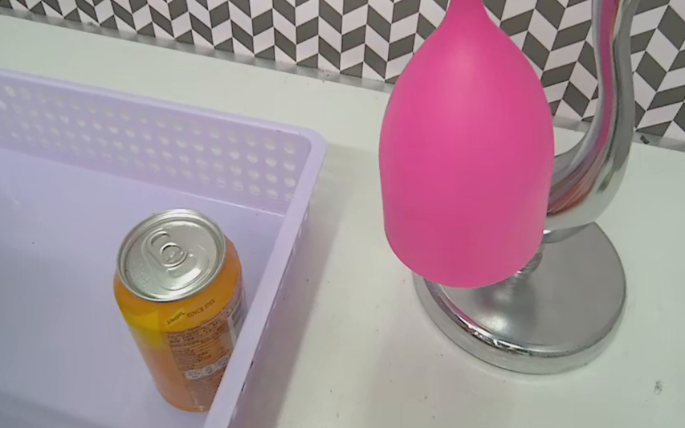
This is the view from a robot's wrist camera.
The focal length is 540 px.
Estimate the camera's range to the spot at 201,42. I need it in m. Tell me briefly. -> From where the picture was taken, the spot at 201,42 is about 0.569 m away.
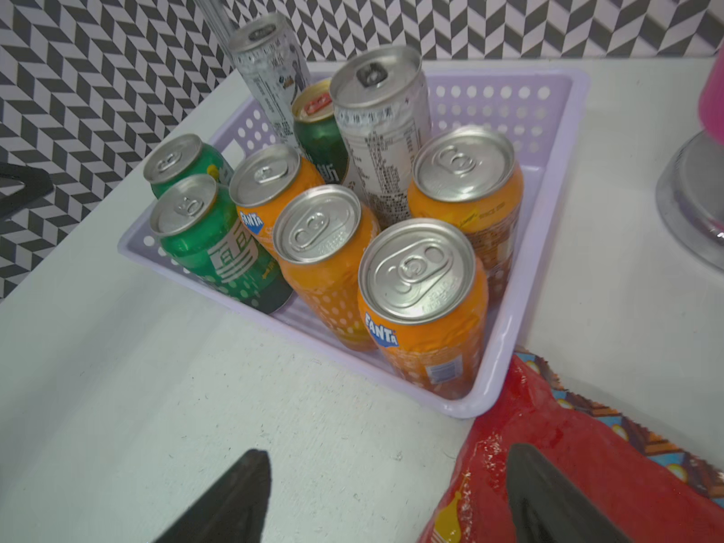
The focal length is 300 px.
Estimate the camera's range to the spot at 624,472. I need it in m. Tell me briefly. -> From where the picture was taken, the spot at 624,472 is about 0.143 m away.
